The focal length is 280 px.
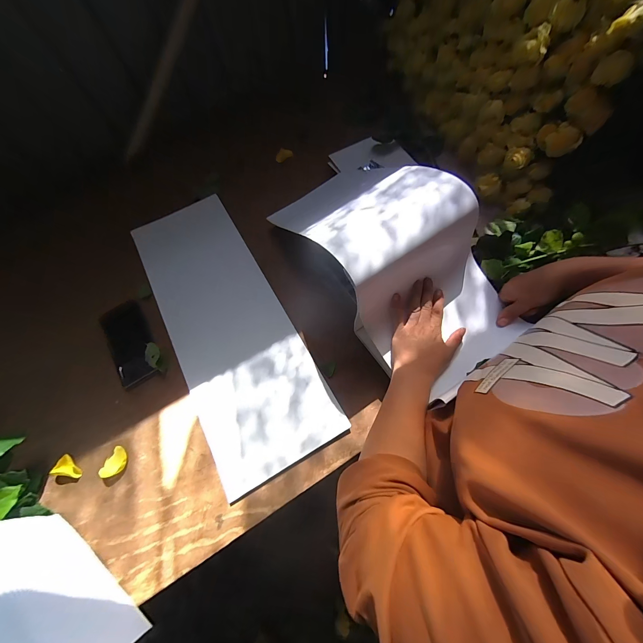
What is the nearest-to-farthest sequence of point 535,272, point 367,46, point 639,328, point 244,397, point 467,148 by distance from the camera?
point 639,328
point 535,272
point 244,397
point 467,148
point 367,46

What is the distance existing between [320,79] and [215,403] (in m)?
0.96

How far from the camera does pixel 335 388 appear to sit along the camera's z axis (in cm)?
47.3

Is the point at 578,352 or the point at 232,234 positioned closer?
the point at 578,352

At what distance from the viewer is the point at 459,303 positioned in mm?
443

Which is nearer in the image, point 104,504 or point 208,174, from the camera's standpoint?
point 104,504

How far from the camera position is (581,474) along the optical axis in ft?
0.47

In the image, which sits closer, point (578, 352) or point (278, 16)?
point (578, 352)

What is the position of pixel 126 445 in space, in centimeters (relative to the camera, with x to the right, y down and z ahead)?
(-31.4, 20.0, 45.5)

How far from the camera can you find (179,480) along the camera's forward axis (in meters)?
0.43

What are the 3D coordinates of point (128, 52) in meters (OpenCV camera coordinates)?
(-0.498, -0.695, 0.734)

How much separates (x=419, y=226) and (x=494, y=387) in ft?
0.77

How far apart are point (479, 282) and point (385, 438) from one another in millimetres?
304

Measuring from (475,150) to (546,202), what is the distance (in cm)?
17.5

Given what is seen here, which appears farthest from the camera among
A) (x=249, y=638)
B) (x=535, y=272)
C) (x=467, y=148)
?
(x=249, y=638)

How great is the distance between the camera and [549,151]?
0.48 m

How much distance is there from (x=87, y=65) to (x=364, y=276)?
3.058ft

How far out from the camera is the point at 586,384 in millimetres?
173

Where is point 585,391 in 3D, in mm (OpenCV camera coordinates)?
(158, 42, 169)

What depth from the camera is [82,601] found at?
0.33 m

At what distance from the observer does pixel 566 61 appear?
1.462 feet

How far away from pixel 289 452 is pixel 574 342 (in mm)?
374

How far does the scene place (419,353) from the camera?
0.39 meters
